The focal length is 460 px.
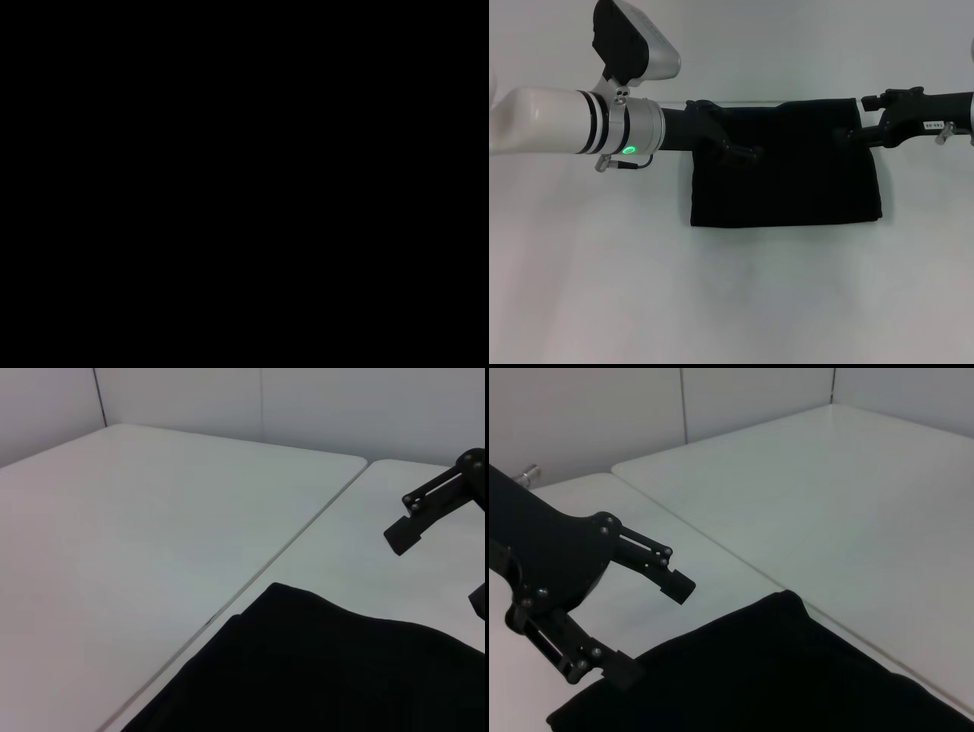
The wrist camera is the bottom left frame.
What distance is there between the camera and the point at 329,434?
0.814m

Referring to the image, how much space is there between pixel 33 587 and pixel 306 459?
48.2 centimetres

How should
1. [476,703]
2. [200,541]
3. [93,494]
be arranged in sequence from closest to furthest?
[476,703], [200,541], [93,494]

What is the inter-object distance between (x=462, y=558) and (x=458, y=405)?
308 mm

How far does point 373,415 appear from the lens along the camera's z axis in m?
0.762

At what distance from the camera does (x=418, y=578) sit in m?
0.481

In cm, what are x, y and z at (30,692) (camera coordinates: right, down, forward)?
(-16.8, 11.3, 37.9)

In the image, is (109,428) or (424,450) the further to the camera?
(109,428)

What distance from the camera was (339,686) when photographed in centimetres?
35.0

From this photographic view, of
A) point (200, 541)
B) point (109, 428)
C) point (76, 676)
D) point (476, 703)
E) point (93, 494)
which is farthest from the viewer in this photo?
point (109, 428)

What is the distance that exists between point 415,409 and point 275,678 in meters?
0.547

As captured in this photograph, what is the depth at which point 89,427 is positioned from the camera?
3.263ft

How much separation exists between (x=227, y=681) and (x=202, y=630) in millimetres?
78

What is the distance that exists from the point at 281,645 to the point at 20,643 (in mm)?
239

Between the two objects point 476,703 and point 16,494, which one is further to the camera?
point 16,494

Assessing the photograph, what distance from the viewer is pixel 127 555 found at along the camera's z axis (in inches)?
21.63

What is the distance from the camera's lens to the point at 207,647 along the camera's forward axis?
0.396 m

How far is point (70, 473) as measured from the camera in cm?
78.7

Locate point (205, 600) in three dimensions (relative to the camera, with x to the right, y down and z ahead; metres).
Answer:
(-0.032, 0.048, 0.469)

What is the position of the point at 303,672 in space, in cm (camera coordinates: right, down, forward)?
(5.2, 9.4, 36.3)

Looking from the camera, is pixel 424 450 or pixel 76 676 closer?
pixel 76 676

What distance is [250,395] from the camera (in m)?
0.848

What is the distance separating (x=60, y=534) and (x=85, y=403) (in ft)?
1.569
